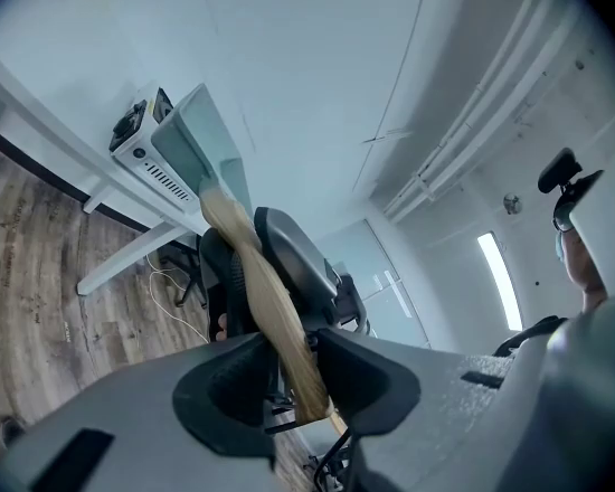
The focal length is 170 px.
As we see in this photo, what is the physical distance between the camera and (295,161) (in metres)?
1.27

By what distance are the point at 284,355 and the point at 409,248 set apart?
2.93m

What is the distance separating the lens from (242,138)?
86.5 centimetres

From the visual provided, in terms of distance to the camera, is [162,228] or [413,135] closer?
[162,228]

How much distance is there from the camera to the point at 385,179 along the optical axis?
2.39m

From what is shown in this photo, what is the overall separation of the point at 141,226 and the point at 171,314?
2.377 feet

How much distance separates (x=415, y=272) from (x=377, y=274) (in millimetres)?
647

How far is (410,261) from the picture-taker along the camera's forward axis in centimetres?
245.9

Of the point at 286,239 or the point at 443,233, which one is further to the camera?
the point at 443,233

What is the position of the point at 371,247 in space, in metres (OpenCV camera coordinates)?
(0.986, 0.023, 2.527)

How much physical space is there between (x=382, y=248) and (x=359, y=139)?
167.8 cm

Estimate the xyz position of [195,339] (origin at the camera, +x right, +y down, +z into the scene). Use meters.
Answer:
(-0.920, 0.780, 1.109)

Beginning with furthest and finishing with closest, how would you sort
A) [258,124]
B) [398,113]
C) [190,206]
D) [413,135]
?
[413,135], [398,113], [258,124], [190,206]

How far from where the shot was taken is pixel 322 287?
0.360 ft

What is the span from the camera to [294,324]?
0.08 metres

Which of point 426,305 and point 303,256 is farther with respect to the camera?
point 426,305

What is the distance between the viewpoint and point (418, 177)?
1.77m

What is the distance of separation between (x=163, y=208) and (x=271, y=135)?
2.913 ft

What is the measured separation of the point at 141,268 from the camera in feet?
2.84

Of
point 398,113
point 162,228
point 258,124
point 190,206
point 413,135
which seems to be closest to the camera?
point 190,206

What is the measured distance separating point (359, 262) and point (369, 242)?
362mm

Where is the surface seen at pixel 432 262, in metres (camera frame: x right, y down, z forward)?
(2.028, 0.251, 2.436)

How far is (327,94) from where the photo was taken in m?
0.84
